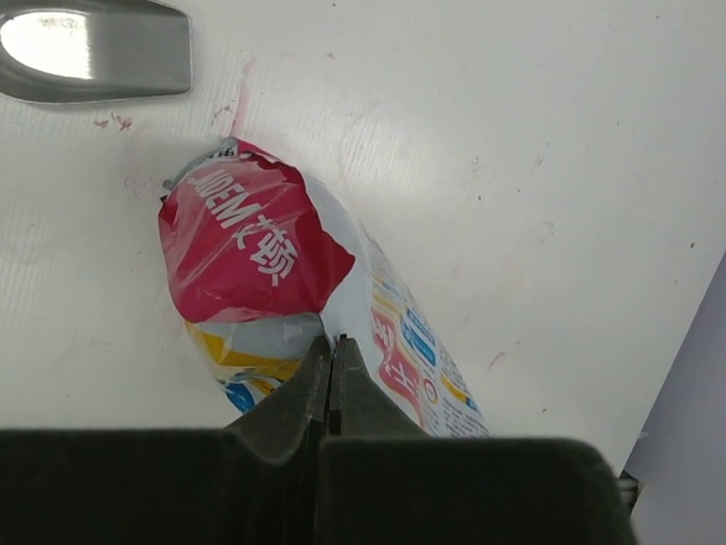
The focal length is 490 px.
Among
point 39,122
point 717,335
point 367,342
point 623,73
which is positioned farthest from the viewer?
point 717,335

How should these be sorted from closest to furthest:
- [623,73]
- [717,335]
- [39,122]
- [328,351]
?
1. [328,351]
2. [39,122]
3. [623,73]
4. [717,335]

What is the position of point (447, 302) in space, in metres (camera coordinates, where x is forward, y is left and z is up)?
(0.531, -0.093, -0.034)

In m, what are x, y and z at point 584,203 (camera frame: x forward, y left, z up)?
(0.571, -0.259, 0.080)

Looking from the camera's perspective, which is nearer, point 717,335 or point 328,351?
point 328,351

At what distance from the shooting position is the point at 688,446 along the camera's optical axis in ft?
2.40

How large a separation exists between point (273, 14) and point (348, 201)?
16.4cm

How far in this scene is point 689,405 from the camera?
0.74m

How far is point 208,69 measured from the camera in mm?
377

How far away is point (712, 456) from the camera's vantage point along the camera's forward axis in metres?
0.70

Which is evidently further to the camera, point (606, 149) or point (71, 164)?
point (606, 149)

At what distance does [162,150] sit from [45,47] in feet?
0.32

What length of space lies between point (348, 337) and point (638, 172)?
1.898 ft

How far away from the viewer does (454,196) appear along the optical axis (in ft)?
1.63

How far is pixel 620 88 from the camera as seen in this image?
545 mm

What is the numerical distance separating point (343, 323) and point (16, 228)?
320mm

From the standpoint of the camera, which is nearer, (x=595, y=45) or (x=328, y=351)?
(x=328, y=351)

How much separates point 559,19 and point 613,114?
131 mm

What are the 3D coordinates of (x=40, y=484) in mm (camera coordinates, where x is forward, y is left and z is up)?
(31, 21, -14)

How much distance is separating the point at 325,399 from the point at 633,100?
0.60 meters

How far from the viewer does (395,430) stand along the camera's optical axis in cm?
7.9

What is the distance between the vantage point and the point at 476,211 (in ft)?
1.69

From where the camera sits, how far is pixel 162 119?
373 mm
